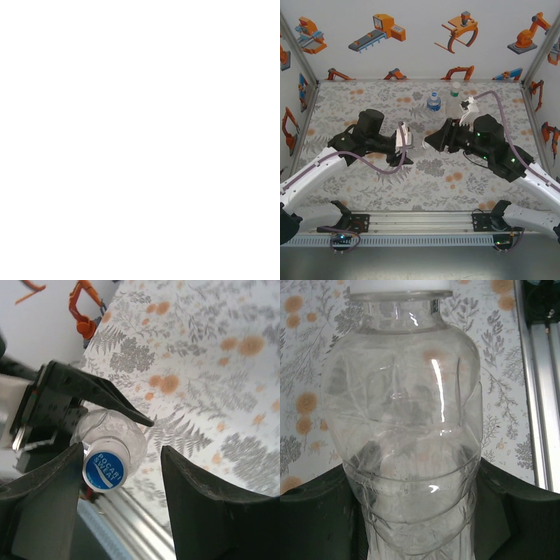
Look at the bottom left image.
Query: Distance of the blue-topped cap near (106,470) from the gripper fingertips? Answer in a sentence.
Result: Distance is 1.7 centimeters.
